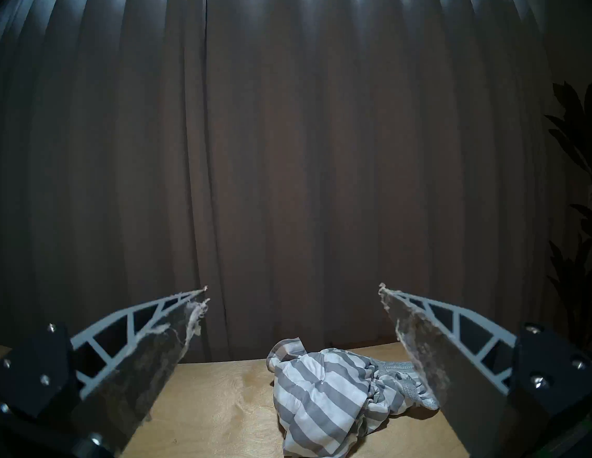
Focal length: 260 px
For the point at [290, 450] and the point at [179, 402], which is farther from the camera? The point at [179, 402] sits farther back.
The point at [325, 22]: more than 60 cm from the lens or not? Yes.
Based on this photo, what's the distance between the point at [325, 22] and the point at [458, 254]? That's roughly 113.7 cm.
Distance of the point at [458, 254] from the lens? Its depth is about 104.1 cm.
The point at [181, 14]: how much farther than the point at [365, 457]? The point at [181, 14] is 57.9 cm farther back.
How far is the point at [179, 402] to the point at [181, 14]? Best guess: 124.7 cm.
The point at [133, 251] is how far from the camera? 90.8 cm from the camera.
